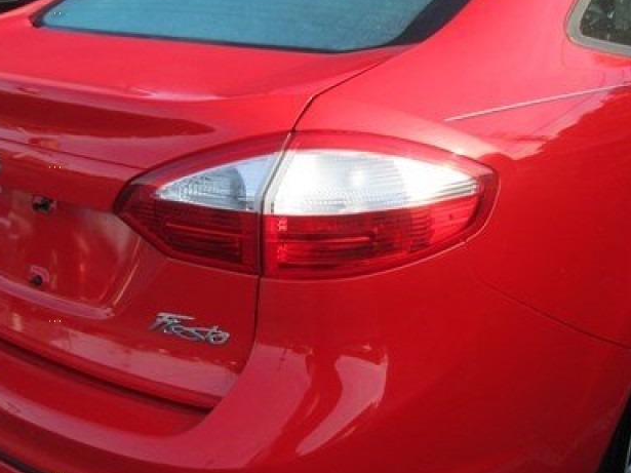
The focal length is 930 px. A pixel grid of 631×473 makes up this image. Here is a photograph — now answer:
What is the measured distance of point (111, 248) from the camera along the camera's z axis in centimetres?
172

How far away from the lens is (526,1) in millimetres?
1853

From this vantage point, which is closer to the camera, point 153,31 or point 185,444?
point 185,444

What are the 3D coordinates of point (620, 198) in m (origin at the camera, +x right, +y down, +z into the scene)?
(0.61, -0.08, 1.85)

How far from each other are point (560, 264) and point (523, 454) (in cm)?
36

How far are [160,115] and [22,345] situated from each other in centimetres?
58

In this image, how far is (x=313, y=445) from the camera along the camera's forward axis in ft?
5.00

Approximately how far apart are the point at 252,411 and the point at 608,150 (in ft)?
2.88

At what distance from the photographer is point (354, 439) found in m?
1.53

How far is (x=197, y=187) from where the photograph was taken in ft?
5.08

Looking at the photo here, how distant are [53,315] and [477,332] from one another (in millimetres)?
810

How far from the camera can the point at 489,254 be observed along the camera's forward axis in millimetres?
1593

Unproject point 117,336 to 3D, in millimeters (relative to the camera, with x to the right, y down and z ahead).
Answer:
(-358, 180, 1722)

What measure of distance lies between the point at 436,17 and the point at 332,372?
0.75 meters

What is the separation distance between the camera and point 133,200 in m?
1.61

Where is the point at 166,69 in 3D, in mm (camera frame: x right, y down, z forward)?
(-283, -319, 1785)

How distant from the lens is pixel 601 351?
182 centimetres

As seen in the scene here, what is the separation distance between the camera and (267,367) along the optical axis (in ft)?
5.09

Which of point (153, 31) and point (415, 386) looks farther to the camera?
point (153, 31)

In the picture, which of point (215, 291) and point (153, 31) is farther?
point (153, 31)

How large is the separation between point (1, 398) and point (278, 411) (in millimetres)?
587
